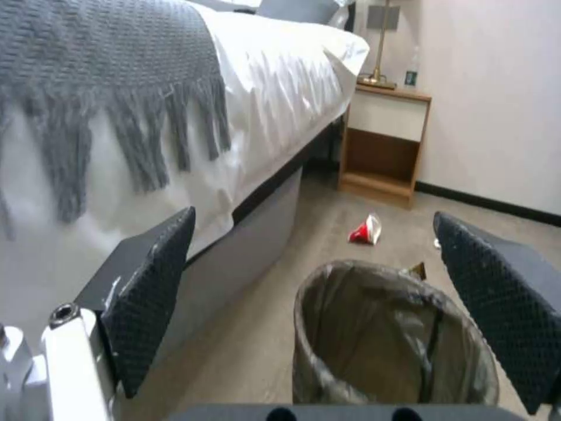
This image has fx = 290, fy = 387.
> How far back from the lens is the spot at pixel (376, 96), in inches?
53.3 inches
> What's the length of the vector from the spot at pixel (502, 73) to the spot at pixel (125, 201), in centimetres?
176.1 centimetres
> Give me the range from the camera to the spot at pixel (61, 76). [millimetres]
261 millimetres
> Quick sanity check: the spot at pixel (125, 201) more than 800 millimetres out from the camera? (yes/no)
no
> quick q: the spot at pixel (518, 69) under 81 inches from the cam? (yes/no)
yes
